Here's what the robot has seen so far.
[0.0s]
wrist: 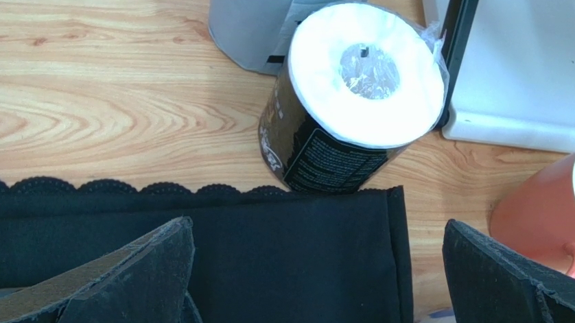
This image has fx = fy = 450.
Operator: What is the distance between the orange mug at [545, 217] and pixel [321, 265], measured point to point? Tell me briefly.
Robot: roughly 16.2 cm
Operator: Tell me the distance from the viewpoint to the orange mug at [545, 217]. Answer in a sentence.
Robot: The depth is 30.1 cm.
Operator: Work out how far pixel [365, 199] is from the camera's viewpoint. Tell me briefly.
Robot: About 31.9 cm.
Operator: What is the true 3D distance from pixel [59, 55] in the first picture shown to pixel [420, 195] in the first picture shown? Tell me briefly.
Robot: Straight line: 29.3 cm.
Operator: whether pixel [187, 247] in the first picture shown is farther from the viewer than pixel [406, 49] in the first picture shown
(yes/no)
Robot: no
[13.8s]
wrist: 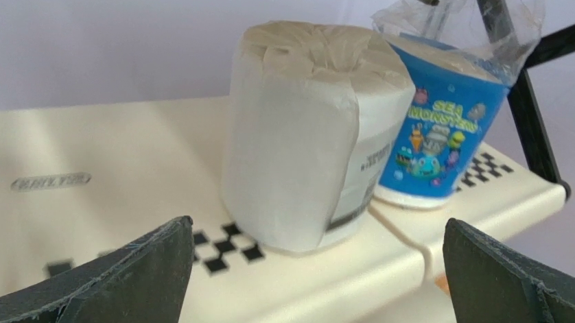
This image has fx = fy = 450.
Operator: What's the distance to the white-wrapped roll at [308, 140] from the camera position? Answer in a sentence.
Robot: That's 22.4 cm.
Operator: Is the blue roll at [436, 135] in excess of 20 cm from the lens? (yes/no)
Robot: yes
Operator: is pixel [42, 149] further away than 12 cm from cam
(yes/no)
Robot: yes
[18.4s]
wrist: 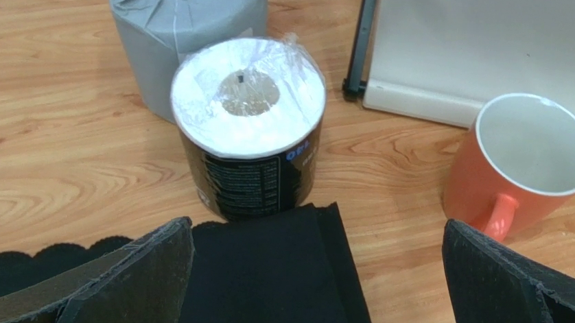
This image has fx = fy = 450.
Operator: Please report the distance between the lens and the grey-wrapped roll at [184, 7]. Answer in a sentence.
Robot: The camera is 32.3 cm from the grey-wrapped roll at [184, 7].
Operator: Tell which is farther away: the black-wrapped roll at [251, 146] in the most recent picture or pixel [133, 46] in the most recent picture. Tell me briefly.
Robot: Looks like pixel [133, 46] in the most recent picture.
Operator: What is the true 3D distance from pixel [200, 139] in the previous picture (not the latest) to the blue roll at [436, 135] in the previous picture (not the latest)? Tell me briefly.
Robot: Looks like 17.9 cm.
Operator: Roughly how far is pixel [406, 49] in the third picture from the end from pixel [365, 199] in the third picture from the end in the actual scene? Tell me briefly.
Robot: roughly 10.8 cm
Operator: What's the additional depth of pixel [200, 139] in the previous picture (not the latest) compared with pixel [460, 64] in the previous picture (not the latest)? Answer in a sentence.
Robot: That's about 7.1 cm.
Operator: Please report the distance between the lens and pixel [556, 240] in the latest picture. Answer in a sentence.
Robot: I'd estimate 35.4 cm.
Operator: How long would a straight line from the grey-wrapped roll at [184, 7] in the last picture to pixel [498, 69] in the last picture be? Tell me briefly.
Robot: roughly 29.5 cm
